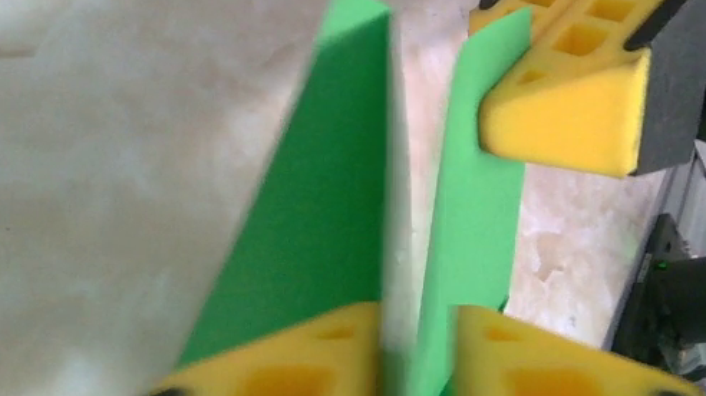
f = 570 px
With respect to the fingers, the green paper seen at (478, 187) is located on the right.
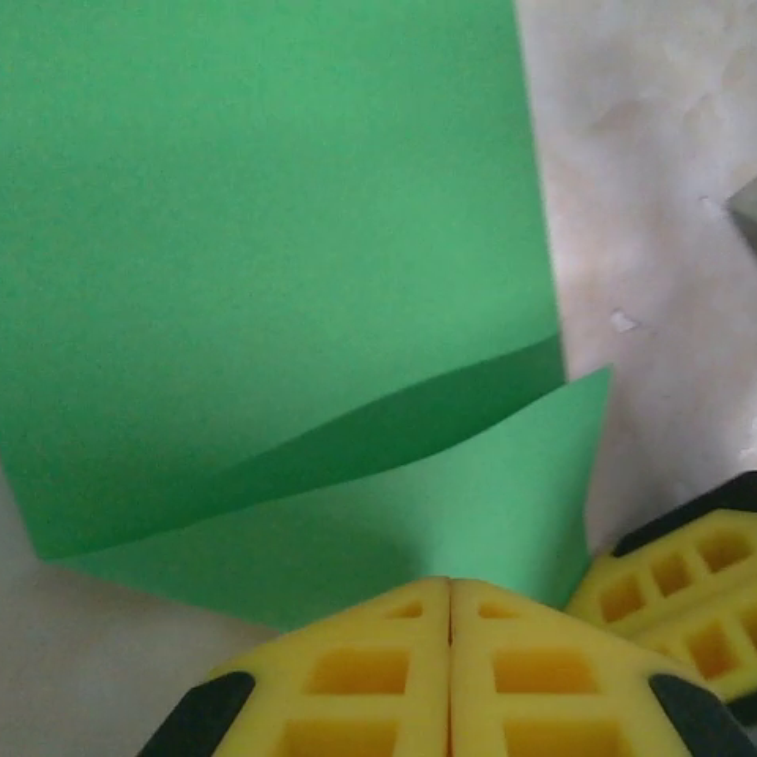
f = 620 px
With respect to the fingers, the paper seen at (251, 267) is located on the left.
